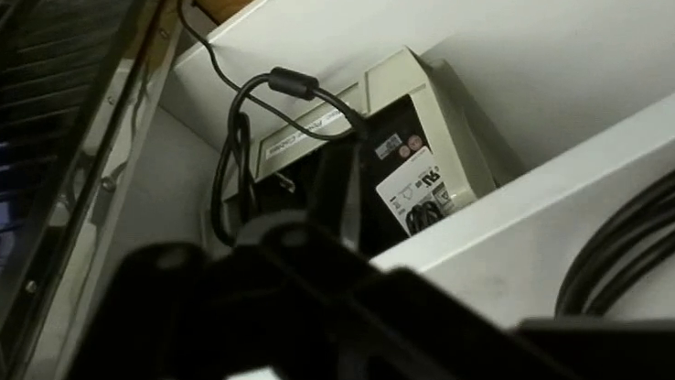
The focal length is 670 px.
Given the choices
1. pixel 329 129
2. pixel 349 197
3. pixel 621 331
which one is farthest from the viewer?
pixel 329 129

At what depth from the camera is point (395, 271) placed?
9.9cm

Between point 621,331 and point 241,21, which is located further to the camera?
point 241,21

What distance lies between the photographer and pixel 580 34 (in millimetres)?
546

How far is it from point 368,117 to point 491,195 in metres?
0.27

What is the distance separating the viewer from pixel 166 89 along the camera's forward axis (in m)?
0.58

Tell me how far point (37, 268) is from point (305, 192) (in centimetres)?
21.7

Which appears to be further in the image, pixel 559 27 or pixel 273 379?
pixel 559 27

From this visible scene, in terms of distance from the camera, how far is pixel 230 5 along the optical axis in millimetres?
650

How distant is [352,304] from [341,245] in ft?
0.07

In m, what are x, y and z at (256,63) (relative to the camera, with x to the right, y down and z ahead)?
(-0.068, -0.107, 0.573)

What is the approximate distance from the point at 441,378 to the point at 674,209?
6.22 inches

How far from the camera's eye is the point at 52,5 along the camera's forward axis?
2.231 feet

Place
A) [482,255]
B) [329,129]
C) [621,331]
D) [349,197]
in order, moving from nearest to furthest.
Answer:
[621,331] → [349,197] → [482,255] → [329,129]

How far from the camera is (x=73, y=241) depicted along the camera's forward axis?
39.6 centimetres

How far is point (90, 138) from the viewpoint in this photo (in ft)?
1.47

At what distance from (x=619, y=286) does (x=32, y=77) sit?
512 mm

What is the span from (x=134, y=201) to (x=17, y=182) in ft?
0.25

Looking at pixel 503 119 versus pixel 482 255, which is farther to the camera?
pixel 503 119

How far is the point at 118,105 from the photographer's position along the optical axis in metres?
0.48

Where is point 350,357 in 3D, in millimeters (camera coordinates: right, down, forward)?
(2, 24, 99)

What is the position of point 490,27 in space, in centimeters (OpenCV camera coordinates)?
(12.9, -13.6, 54.7)

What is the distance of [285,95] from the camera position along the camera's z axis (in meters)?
0.54
